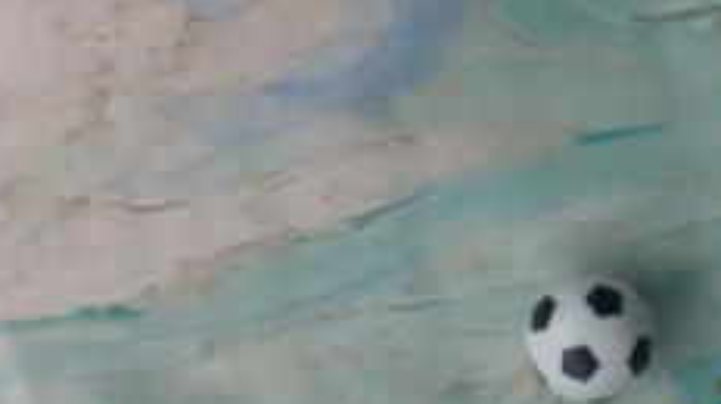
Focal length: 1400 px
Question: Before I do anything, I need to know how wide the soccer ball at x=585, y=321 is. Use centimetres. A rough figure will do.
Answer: roughly 3 cm

